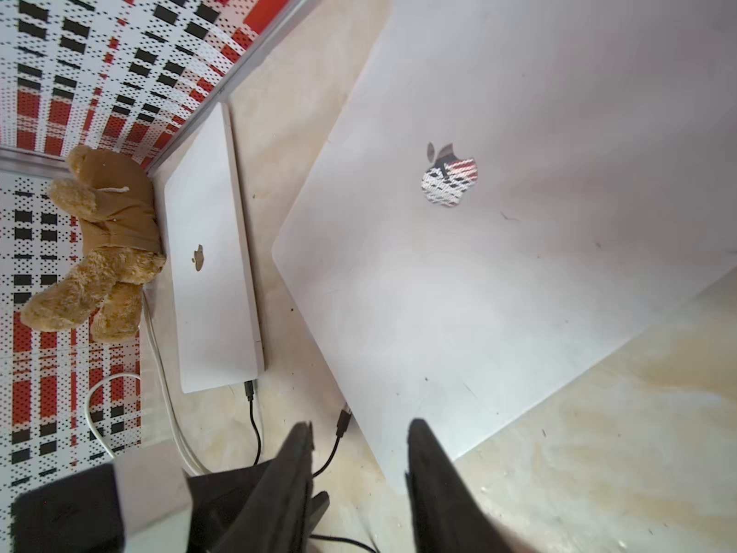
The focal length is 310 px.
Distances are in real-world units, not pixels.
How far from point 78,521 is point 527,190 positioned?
0.207m

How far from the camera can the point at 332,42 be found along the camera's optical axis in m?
0.256

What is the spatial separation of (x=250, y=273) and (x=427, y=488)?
11.44 inches

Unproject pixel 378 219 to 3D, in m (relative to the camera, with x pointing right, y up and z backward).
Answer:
(0.006, 0.036, -0.206)

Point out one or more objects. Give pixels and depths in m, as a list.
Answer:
- plug (344, 422): 0.240 m
- teddy bear (102, 240): 0.459 m

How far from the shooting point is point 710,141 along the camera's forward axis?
0.368ft

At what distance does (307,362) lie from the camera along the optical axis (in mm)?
275

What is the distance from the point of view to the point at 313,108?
27.1cm

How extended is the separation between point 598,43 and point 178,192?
49.7 centimetres

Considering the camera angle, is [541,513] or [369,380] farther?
[369,380]

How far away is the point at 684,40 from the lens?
11.6 cm

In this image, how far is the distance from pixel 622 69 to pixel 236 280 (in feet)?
1.071

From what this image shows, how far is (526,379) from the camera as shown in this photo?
0.149m

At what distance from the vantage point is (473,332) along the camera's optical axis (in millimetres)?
165

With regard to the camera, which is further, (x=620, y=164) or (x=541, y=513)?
(x=541, y=513)

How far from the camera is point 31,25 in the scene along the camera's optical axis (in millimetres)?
332

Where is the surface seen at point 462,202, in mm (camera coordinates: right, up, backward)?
(50, 37, -169)

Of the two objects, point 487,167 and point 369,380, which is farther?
point 369,380
